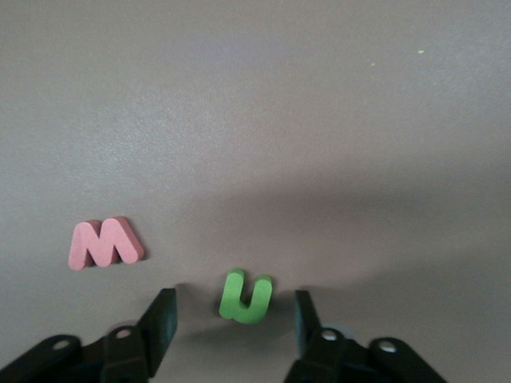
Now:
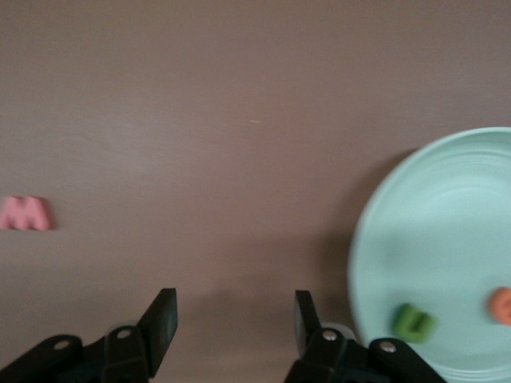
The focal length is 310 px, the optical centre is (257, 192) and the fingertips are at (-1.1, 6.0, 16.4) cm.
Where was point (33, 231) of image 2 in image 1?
[120, 266]
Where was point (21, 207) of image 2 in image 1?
[99, 235]
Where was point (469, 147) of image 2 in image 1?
out of view
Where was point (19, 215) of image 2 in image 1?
[99, 246]
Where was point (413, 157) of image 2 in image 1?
out of view
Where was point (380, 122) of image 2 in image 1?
out of view
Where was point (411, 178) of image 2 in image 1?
out of view
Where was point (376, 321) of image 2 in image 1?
out of view
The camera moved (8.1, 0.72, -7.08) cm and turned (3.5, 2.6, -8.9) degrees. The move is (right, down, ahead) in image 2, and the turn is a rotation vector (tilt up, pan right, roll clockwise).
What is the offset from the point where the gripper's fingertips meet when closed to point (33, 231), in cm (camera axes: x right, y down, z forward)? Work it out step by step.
Same point in image 1: (120, 266)
Lens distortion: small
With the camera's turn undone = (120, 266) rotated by (-3.5, -2.6, 8.9) degrees = (89, 264)
Shift in x = 89 - 33 = 56 px
Pixels from centre = 89 - 257 = -168 px
Depth = (focal length * move right - pixels from centre * move ahead) / shift = (310 * 8.1 - (-168) * (-7.08)) / 56 = (2511 - 1189.44) / 56 = 1321.56 / 56 = 23.6 cm
Right of the camera ≈ -17.3 cm
Down from the camera ≈ 3.0 cm
Offset = (right, down, depth) - fingertips = (-17.3, 3.0, 23.6) - (-1.1, 6.0, 16.4) = (-16.2, -3.0, 7.2) cm
Between the fingers? no
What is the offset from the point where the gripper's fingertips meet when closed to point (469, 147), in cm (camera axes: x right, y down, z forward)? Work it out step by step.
Same point in image 1: out of view, so can't triangulate
Depth by eye ≈ 21.4 cm
Right of the camera ≈ 14.8 cm
Down from the camera ≈ -3.2 cm
Offset = (right, down, depth) - fingertips = (14.8, -3.2, 21.4) - (-1.1, 6.0, 16.4) = (15.9, -9.2, 5.0) cm
Between the fingers? no
